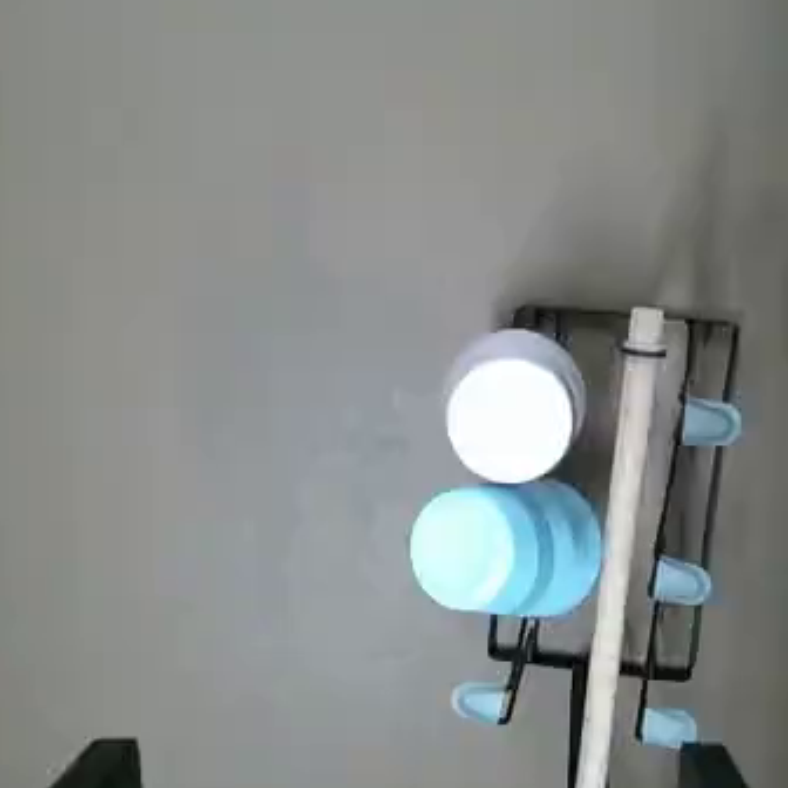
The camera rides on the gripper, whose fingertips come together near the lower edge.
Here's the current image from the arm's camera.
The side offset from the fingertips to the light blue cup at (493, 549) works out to 0.7 inches right.
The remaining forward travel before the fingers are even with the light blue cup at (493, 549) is 10.1 inches.
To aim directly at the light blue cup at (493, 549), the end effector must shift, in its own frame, down.
